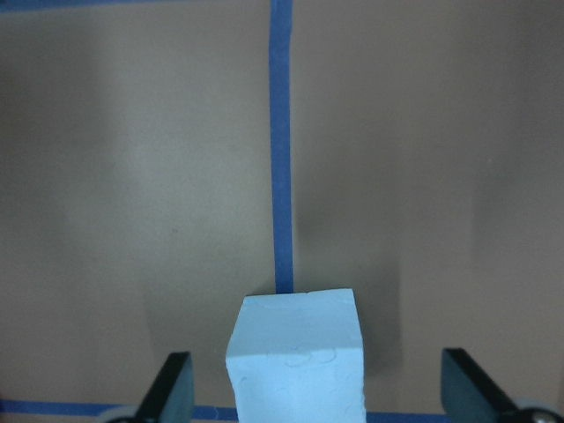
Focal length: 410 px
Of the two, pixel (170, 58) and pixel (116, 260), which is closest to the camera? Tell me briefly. Looks like pixel (170, 58).
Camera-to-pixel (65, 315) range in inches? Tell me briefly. I'd estimate 9.8 inches.
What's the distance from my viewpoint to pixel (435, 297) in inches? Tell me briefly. Maybe 8.9 inches.
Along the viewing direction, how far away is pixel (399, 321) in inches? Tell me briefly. Looks like 9.1 inches.
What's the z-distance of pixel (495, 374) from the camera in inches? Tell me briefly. I'd estimate 9.3 inches.
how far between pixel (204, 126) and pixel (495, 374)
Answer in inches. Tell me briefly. 8.6 inches
